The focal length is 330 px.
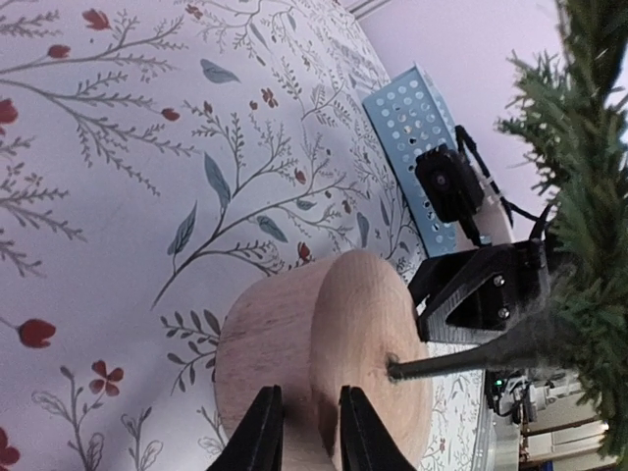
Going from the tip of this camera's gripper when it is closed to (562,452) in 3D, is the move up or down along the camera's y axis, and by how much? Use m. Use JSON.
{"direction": "down", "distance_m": 3.242}

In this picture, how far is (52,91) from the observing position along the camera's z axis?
0.308 feet

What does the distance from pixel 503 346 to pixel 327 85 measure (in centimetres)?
29.1

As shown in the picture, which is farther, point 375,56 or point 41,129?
point 375,56

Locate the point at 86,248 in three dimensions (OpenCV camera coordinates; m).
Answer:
(-0.075, 0.006, 0.095)

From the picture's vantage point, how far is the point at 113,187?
10.9 cm

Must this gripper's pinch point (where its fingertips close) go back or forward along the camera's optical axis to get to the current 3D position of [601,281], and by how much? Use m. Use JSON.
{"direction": "back", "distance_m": 0.018}

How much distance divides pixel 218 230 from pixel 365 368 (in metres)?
0.086

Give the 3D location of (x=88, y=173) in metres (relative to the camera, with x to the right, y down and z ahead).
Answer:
(-0.080, -0.021, 0.102)

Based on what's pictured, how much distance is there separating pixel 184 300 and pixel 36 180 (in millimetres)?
71

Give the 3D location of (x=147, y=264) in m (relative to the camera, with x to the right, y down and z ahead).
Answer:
(-0.060, 0.012, 0.113)

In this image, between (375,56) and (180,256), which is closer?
(180,256)

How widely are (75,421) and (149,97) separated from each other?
0.440 ft

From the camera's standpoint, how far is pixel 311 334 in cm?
9.8

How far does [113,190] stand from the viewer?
4.28 inches

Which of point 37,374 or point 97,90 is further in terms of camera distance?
point 97,90

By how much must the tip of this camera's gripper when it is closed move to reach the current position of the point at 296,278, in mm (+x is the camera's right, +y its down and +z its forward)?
(-6, -34, 31)

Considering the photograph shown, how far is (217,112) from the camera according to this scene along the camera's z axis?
17.0cm

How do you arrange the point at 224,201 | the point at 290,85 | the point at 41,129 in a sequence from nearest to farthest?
1. the point at 41,129
2. the point at 224,201
3. the point at 290,85

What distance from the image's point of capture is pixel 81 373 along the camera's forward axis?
0.261 ft

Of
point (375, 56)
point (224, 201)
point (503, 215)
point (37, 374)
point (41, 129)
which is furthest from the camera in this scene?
point (375, 56)

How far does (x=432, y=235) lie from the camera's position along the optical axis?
391 mm

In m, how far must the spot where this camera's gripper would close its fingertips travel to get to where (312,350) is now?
0.016

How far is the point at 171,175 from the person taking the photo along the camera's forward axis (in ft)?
0.438

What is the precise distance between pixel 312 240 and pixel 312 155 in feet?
0.234

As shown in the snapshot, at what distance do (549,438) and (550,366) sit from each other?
218.57 inches

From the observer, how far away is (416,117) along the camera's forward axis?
0.356 m
